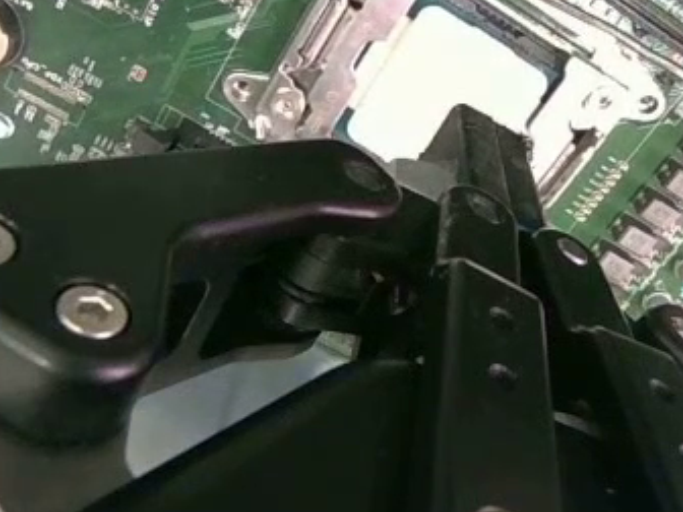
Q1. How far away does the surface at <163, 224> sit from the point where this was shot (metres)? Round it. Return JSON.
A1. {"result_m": 0.09}

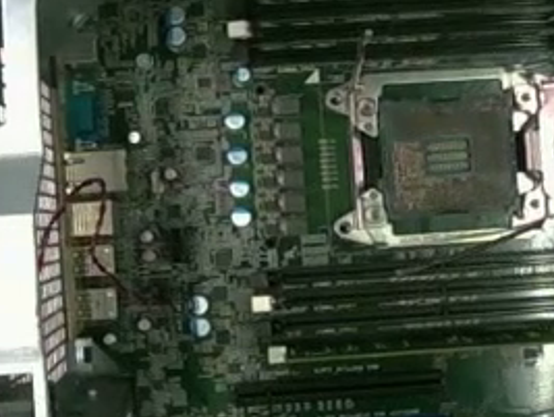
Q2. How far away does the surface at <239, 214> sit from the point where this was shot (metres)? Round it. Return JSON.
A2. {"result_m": 0.35}

